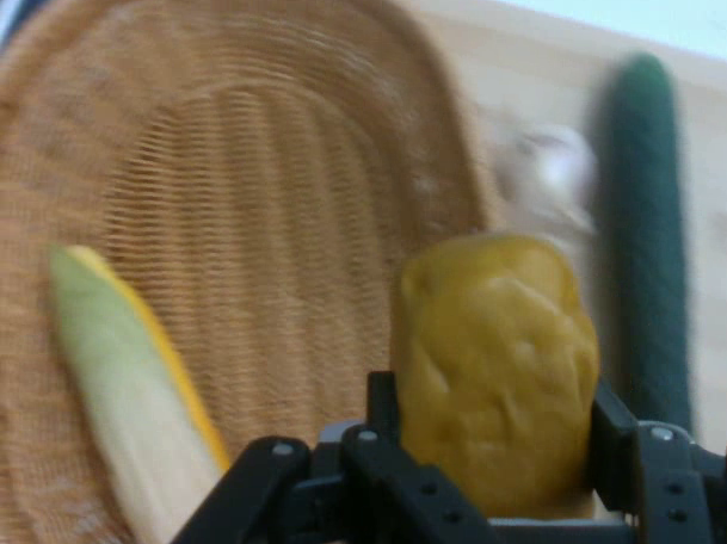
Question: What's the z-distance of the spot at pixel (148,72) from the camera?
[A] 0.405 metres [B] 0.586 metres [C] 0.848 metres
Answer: A

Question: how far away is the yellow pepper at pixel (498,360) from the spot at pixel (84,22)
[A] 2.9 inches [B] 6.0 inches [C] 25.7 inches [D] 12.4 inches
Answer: D

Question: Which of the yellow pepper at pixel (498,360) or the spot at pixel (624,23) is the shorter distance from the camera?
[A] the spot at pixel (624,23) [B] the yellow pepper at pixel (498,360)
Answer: B

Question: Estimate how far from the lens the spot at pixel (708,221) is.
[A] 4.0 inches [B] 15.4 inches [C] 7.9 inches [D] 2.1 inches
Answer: B

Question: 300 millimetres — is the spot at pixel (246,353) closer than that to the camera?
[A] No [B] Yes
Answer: A

